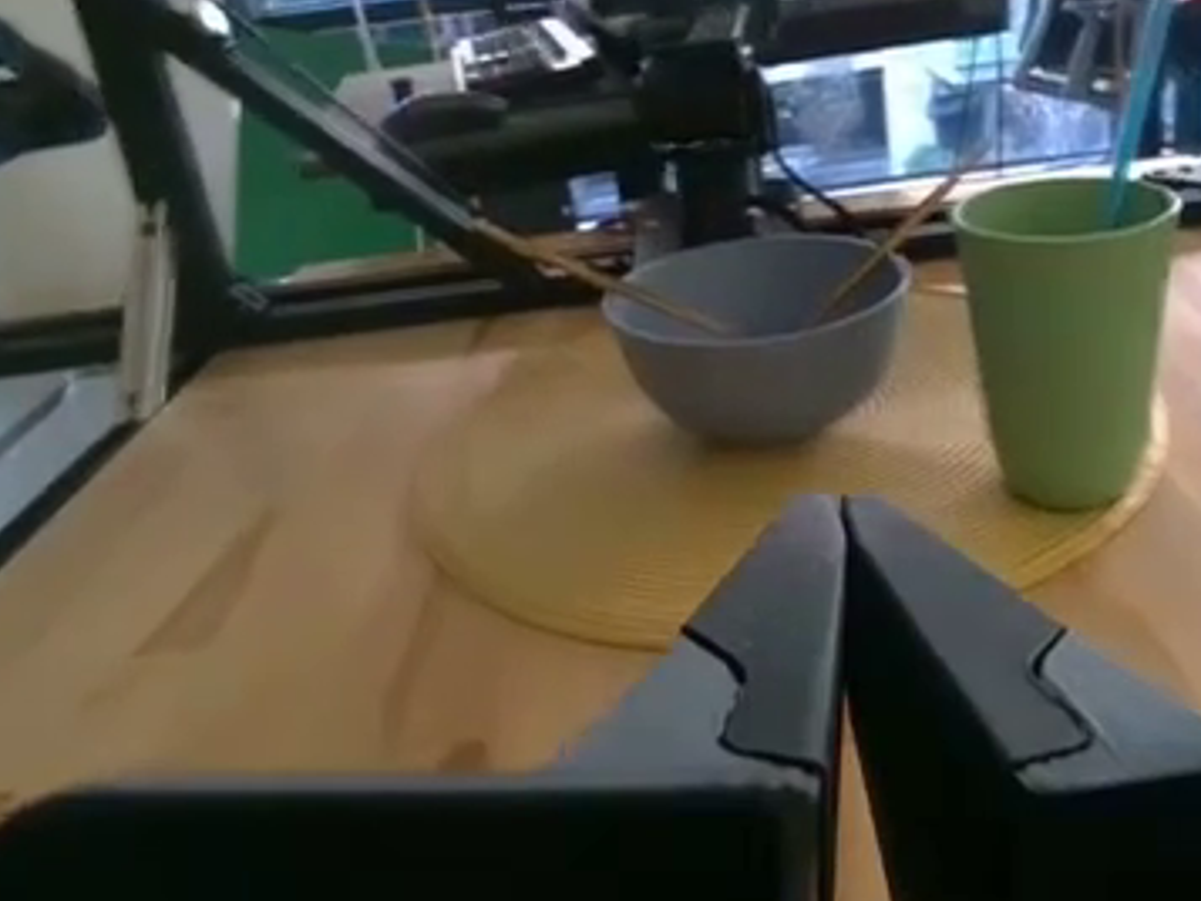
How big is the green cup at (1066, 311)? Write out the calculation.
Physical size ≈ 13.8 cm
Edge pixels: (1066, 176), (1066, 509)
Size in pixels = 509 - 176 = 333 px
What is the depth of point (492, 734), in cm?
36.3
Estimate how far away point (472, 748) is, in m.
0.359
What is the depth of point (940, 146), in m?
3.516
